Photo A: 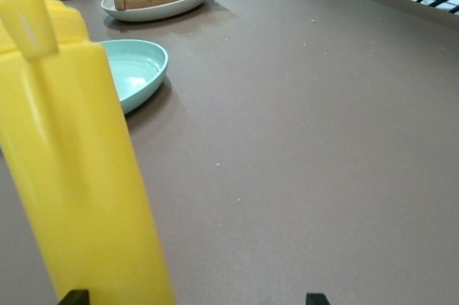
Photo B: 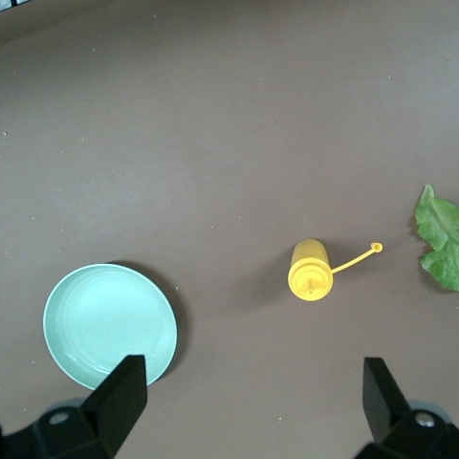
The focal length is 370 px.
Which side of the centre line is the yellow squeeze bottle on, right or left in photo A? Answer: left
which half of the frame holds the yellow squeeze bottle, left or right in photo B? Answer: right
